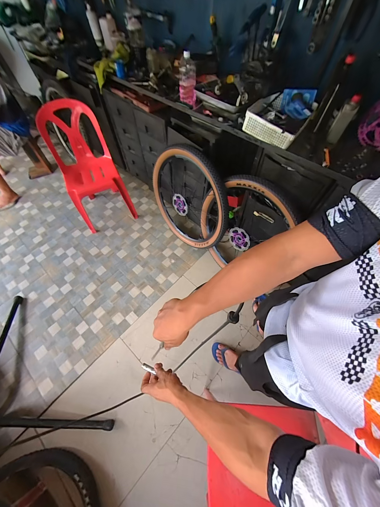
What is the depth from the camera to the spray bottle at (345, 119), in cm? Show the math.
Edge pixels: (360, 94), (326, 143)
True size across the line of sight ≈ 25.5 cm
Size in pixels = √((360 − 326)² + (143 − 94)²) = 60 px
Focal length ≈ 200 px
Depth = focal length × true size ÷ size in pixels = 200 × 25.5 ÷ 60 = 85.0 cm
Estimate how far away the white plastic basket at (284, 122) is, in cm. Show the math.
Edge pixels: (244, 115), (312, 115)
True size across the line of sight ≈ 32.1 cm
Size in pixels = 312 − 244 = 68 px
Depth = focal length × true size ÷ size in pixels = 200 × 32.1 ÷ 68 = 94.4 cm
